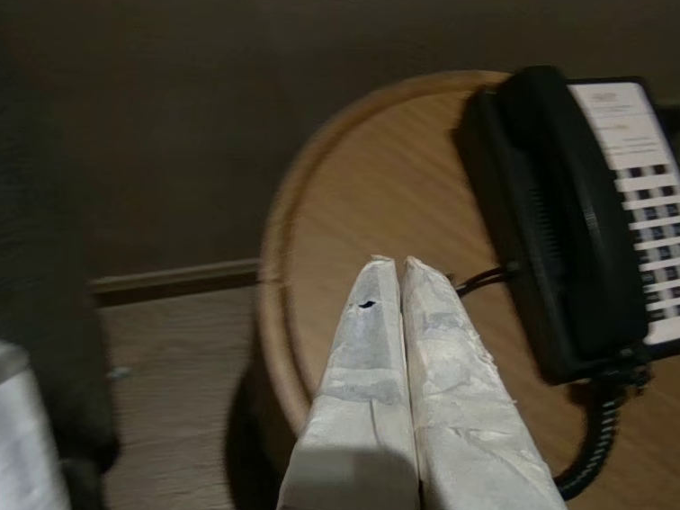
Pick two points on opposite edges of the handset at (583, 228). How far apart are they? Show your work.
Actual size ≈ 19.9 cm
Opposite edges: (532, 66), (622, 349)
Size in pixels = √((622 − 532)² + (349 − 66)²) = 297 px
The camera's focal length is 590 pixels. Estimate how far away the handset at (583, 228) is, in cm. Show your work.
Distance = focal length × actual size ÷ size in pixels = 590 × 19.9 ÷ 297 = 39.5 cm
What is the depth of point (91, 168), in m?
0.598
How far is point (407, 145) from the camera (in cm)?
46.9
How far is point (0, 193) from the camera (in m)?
0.381
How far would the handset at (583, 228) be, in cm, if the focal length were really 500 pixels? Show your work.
Distance = focal length × actual size ÷ size in pixels = 500 × 19.9 ÷ 297 = 33.5 cm
